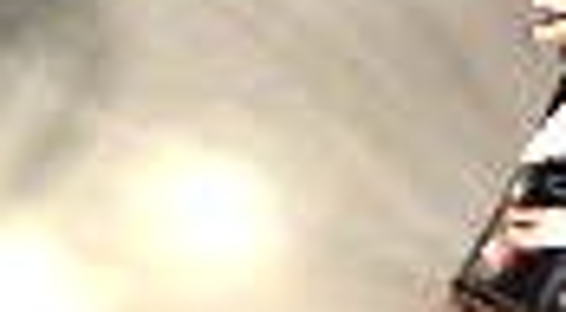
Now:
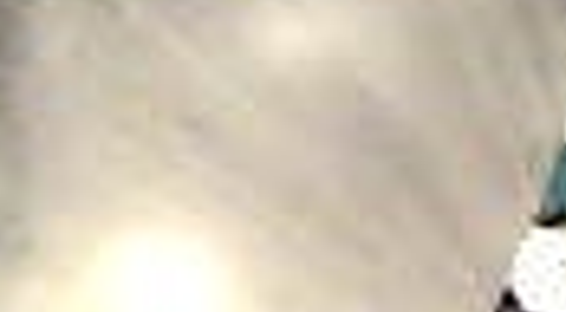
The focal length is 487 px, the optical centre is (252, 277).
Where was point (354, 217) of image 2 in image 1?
[341, 35]
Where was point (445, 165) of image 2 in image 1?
[445, 0]
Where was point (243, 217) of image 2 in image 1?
[218, 18]
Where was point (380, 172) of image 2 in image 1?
out of view
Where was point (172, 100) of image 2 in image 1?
out of view
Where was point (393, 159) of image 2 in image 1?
out of view
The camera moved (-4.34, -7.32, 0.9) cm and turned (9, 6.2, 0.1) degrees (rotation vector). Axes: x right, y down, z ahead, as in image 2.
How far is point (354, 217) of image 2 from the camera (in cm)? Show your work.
In image 1: (341, 35)
Lens distortion: too large to triangulate
Estimated depth ~ 32.4 cm
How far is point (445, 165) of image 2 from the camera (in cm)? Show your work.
In image 1: (445, 0)
Lens distortion: too large to triangulate
Estimated depth ~ 38.0 cm
